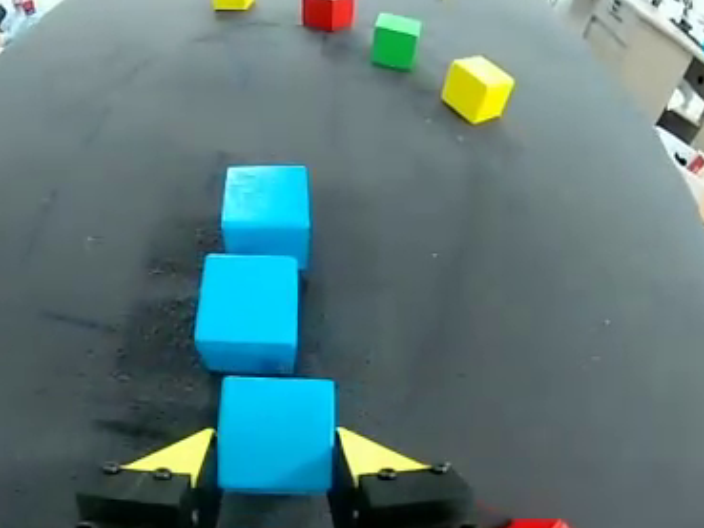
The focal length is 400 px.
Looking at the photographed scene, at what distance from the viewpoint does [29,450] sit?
0.325ft

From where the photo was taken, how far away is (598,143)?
26.0 centimetres

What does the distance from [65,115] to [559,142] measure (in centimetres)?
33.3

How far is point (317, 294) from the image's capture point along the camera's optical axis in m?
0.155

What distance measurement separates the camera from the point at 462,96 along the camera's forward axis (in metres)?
0.229

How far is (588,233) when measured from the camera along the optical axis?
0.663 feet

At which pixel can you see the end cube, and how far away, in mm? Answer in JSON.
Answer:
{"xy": [277, 427], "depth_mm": 97}

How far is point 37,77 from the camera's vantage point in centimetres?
22.5

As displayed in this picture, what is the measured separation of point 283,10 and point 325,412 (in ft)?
1.104

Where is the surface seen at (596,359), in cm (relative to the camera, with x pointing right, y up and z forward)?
(11.6, -4.1, 15.9)

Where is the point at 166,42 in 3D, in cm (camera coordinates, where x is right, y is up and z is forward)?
(-13.5, 17.7, 25.6)

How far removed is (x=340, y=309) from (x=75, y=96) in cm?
23.3

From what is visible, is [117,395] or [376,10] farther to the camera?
[376,10]

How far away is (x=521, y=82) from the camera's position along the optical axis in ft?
0.937

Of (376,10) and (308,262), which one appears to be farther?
(376,10)

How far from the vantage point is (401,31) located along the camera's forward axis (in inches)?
9.29

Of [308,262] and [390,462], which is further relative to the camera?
[308,262]

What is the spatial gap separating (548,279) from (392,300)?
83 millimetres
